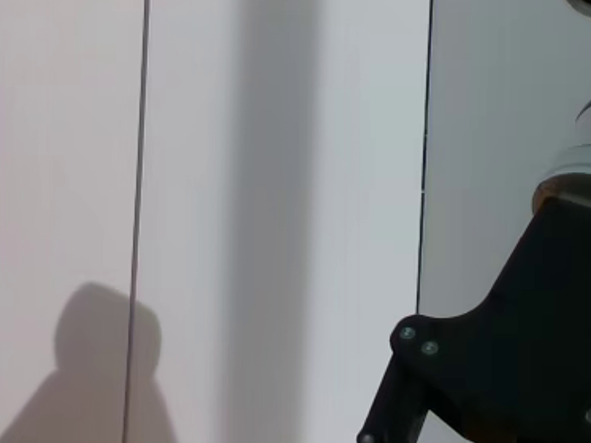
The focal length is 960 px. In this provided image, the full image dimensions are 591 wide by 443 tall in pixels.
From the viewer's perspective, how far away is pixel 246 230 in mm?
751

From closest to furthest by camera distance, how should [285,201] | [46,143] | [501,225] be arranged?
1. [46,143]
2. [285,201]
3. [501,225]

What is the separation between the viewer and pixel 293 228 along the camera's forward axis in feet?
2.63

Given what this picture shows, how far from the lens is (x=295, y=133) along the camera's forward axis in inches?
31.56

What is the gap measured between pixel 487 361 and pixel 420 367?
23mm

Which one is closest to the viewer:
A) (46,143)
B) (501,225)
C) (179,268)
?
(46,143)

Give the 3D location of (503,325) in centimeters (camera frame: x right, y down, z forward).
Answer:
(7.0, 3.5, 32.3)

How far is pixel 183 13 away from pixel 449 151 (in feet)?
1.19

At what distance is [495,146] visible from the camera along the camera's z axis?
3.076 ft

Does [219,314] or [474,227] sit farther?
[474,227]

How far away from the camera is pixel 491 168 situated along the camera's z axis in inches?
36.89

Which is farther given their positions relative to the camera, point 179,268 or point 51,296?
point 179,268

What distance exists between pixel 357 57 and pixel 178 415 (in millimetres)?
368

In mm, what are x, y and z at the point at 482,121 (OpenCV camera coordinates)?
(184, -99, 947)

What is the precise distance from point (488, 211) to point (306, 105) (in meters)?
0.23

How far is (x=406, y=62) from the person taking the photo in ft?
3.10

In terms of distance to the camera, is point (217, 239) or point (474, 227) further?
point (474, 227)

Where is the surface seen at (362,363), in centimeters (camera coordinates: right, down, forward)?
(6.1, 13.2, 88.6)

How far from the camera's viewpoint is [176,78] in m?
0.69

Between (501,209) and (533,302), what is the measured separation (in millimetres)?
619

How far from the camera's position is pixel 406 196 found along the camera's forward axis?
0.95m

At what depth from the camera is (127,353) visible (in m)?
0.65

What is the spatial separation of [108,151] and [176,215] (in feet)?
0.25
